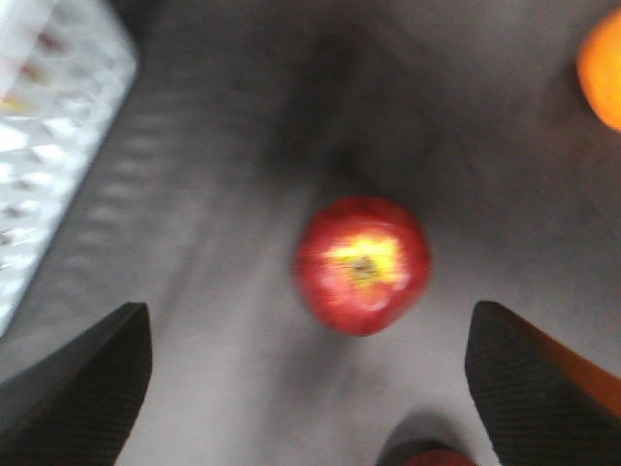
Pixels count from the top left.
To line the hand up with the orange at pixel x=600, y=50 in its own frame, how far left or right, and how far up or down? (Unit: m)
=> right: 0.174 m, up: 0.059 m
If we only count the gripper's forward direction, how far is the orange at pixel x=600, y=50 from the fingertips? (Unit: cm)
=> 20.6 cm
